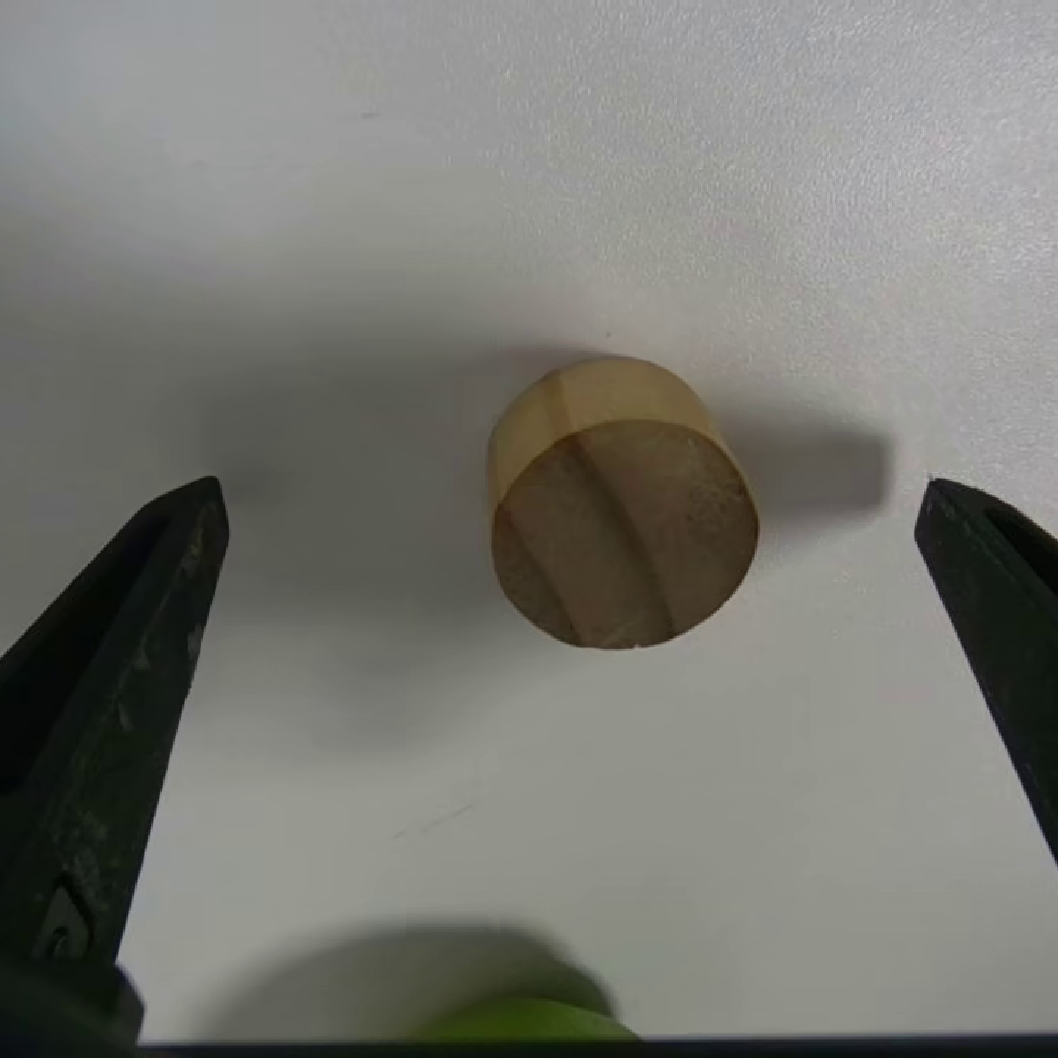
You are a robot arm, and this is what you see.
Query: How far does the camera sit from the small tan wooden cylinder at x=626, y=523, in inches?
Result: 4.5
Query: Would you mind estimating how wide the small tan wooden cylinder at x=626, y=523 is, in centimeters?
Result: 3.1
